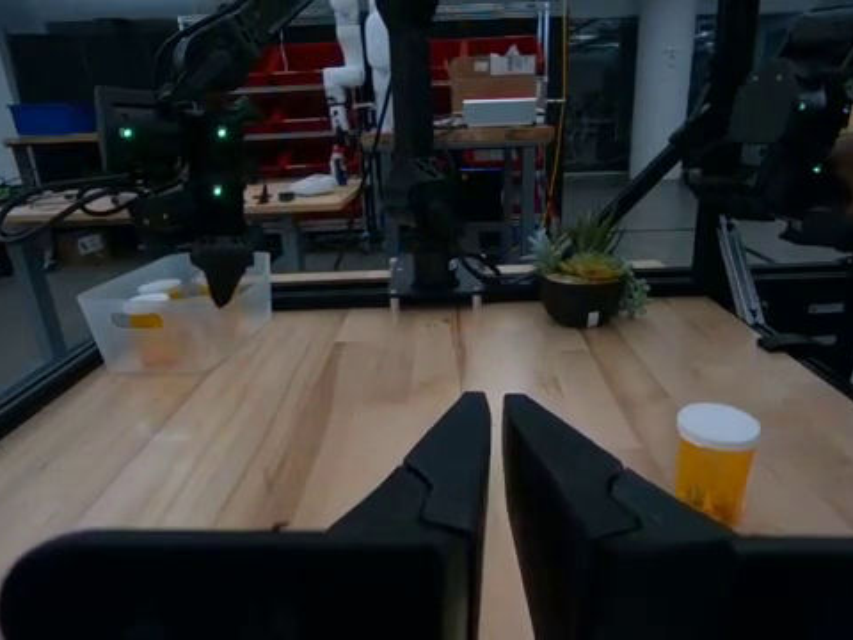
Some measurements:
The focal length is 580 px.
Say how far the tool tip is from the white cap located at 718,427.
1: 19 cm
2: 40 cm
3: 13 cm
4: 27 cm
4

